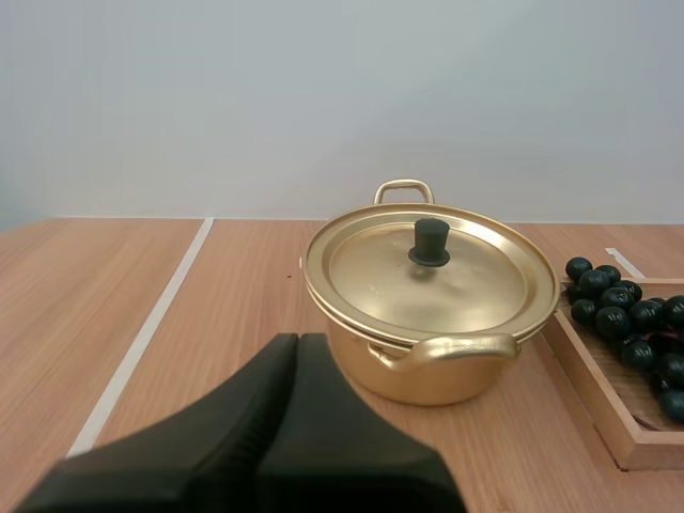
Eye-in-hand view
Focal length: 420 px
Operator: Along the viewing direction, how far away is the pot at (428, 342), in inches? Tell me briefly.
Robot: It's about 8.0 inches away.
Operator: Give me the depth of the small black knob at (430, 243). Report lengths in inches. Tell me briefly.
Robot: Close to 10.7 inches.
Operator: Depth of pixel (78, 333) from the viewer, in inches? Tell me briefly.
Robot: The camera is 12.7 inches from pixel (78, 333).
